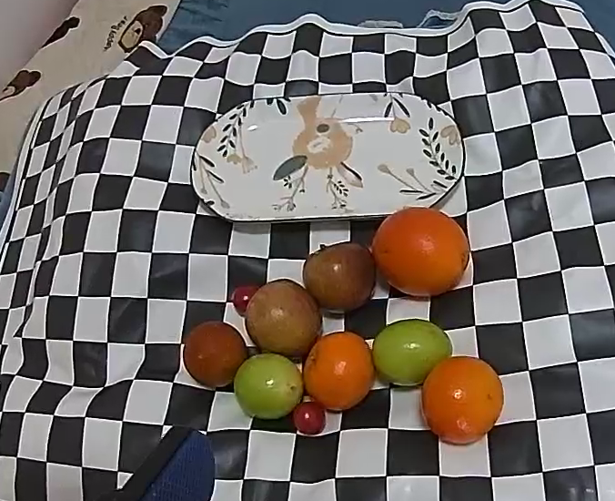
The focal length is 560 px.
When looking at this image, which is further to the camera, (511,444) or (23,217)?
(23,217)

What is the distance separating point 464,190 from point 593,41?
24.8 centimetres

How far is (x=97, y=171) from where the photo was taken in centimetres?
58.0

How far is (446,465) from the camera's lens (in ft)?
1.231

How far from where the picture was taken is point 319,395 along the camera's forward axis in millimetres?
432

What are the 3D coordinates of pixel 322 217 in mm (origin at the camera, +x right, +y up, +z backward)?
(14, 31, -537)

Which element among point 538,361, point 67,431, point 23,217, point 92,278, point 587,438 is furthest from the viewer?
point 23,217

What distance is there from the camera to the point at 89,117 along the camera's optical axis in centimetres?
62.0

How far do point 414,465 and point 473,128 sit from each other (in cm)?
34.7

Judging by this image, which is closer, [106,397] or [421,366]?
[421,366]

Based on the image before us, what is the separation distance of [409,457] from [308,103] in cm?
38.8

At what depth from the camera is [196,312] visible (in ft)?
1.692

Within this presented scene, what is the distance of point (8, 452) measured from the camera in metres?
0.484

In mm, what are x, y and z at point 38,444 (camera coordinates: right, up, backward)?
(-268, -175, -473)

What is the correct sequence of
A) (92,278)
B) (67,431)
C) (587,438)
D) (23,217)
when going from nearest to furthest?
(587,438) → (67,431) → (92,278) → (23,217)

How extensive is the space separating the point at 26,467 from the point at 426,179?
491mm

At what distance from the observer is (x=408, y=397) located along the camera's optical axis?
1.377 feet

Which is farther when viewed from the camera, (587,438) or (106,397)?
(106,397)

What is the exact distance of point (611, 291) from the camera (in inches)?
16.19

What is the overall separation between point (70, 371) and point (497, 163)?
470mm

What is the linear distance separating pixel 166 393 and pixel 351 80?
0.389 meters

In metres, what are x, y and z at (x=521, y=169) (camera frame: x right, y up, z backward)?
(0.207, 0.081, -0.518)

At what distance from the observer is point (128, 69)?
649mm
